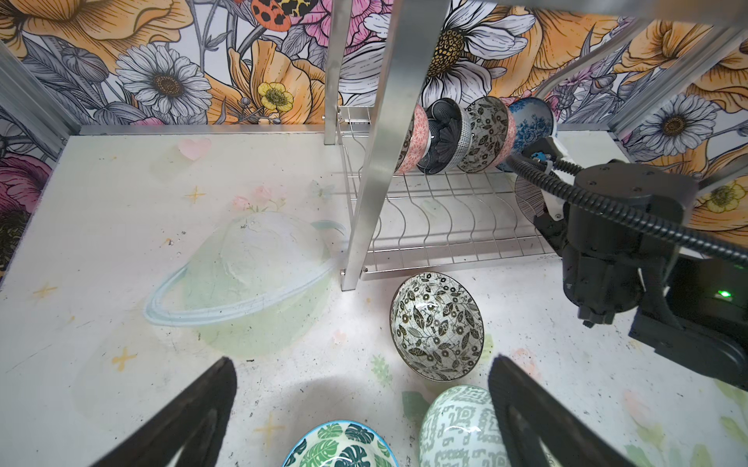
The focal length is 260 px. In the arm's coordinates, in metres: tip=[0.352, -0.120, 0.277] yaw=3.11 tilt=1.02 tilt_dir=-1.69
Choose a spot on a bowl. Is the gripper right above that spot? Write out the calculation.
Bowl: at (434, 315)
Where the gripper would land: (333, 390)
Offset right in the picture ≈ 0.135 m
Offset up in the picture ≈ 0.083 m
Picture right, in the arm's axes = (cos(yaw), sin(yaw)) = (cos(3.11), sin(3.11)) = (-1.000, 0.032)
Picture up, in the arm's axes = (-sin(yaw), cos(yaw)) = (-0.032, -1.000)
Move = offset right × picture right + offset up × picture up = 0.135 × (-1.000, 0.032) + 0.083 × (-0.032, -1.000) = (-0.138, -0.079) m
New position = tip + move = (0.352, -0.120) + (-0.138, -0.079) = (0.214, -0.199) m
Distance to move = √((-0.138)² + (-0.079)²) = 0.159 m
Lined up (within 0.02 m)? 0.159 ≥ 0.02, so no
